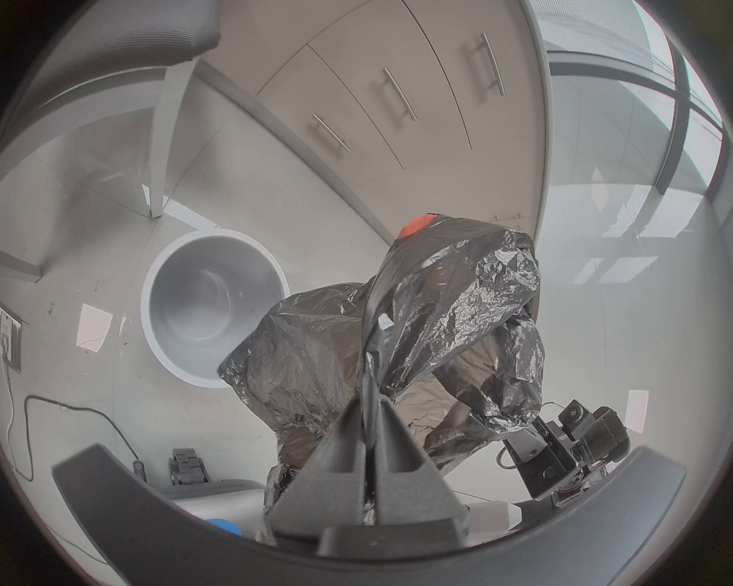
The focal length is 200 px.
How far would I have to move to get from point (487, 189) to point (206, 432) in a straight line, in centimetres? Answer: 111.9 cm
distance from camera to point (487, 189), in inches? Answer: 22.3 in
